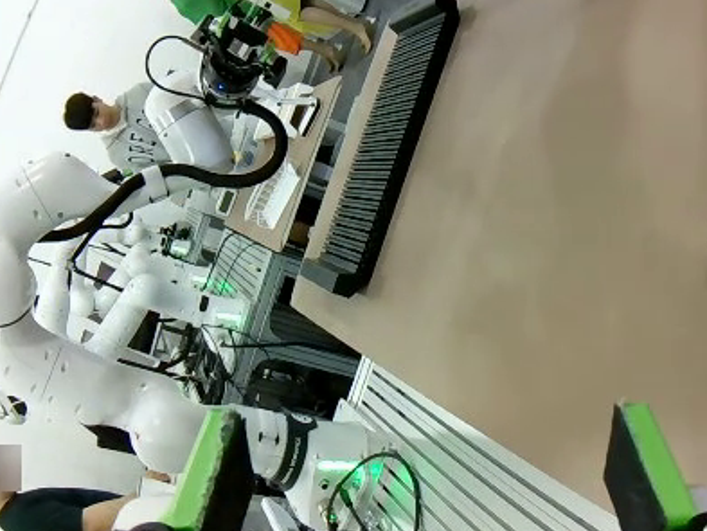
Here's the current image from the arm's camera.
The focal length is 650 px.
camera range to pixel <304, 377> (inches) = 100
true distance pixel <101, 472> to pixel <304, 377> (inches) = 107
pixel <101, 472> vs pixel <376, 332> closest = pixel <376, 332>
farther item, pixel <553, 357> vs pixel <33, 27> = pixel <33, 27>
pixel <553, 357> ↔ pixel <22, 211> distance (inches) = 26
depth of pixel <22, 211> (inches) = 31
